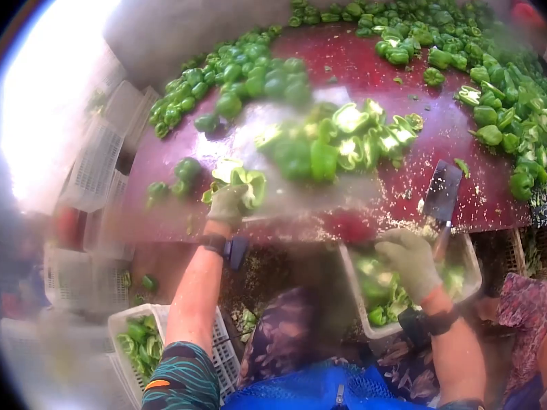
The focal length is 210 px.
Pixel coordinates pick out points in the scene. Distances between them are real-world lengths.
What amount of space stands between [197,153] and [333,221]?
52.9 centimetres

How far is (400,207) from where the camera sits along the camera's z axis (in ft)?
1.43

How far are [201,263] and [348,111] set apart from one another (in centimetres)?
50.8

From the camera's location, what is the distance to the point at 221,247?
15.50 inches

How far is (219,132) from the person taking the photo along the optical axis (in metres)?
0.71

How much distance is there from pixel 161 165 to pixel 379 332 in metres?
0.94

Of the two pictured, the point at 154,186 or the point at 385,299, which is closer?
the point at 385,299

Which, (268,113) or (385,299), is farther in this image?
(268,113)

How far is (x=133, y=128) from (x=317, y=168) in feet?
4.17

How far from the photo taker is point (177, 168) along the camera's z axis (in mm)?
626

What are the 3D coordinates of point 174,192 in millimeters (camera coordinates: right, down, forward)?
(-321, -43, 632)

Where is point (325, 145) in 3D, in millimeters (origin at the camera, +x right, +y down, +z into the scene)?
(121, -143, 476)

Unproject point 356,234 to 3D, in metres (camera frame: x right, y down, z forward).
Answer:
(0.191, 0.068, 0.461)

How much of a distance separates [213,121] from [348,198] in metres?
0.52

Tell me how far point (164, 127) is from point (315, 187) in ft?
2.37

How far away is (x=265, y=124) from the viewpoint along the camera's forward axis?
25.23 inches

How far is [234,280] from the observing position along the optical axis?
2.739 feet

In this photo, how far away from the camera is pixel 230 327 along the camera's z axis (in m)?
0.73

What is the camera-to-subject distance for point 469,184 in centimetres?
37.4

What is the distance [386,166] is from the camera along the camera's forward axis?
47.7 centimetres
